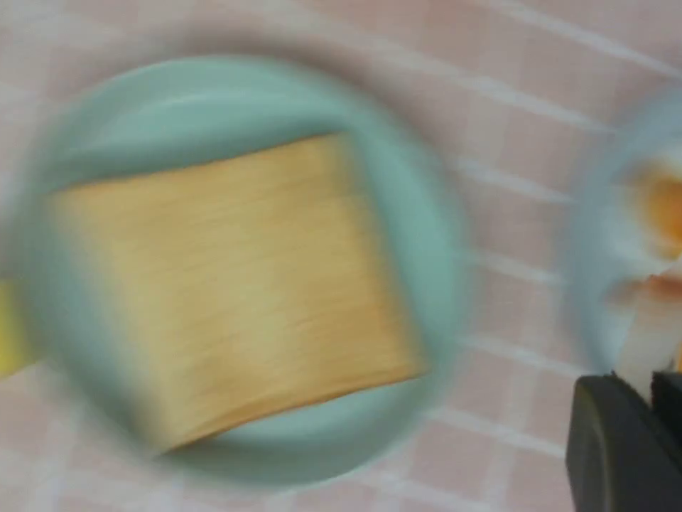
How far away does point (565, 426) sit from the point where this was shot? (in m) Roughly 0.315 metres.
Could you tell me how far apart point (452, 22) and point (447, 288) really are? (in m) Just about 0.127 metres.
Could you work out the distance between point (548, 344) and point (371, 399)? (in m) About 0.093 metres apart.
